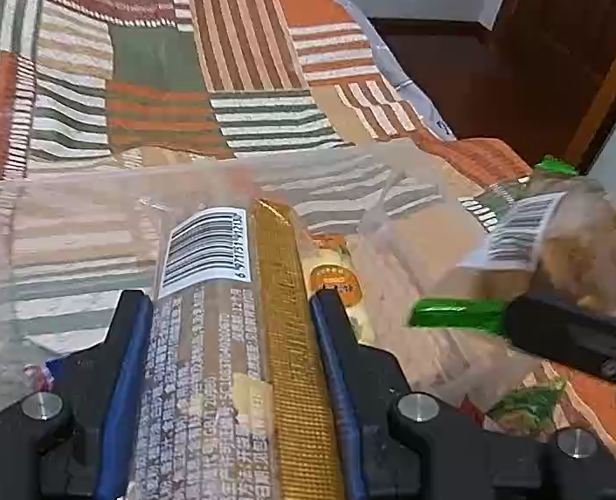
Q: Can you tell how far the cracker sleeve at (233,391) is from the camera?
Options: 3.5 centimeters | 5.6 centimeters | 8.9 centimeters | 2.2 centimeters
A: 8.9 centimeters
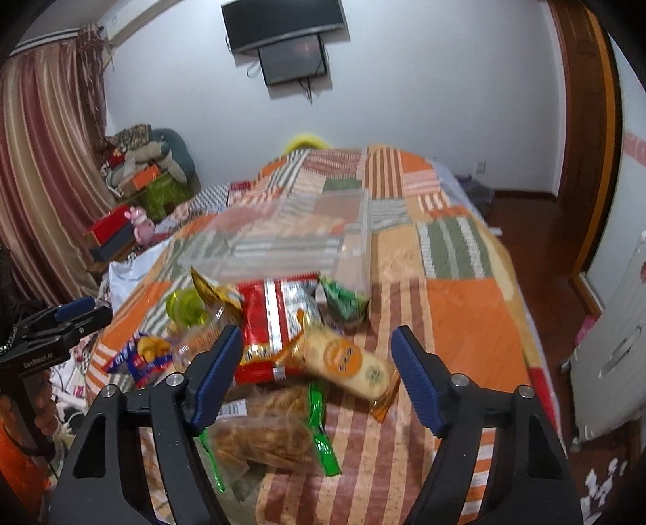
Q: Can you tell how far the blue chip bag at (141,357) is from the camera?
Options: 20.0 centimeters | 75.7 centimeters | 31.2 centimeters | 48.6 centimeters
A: 20.0 centimeters
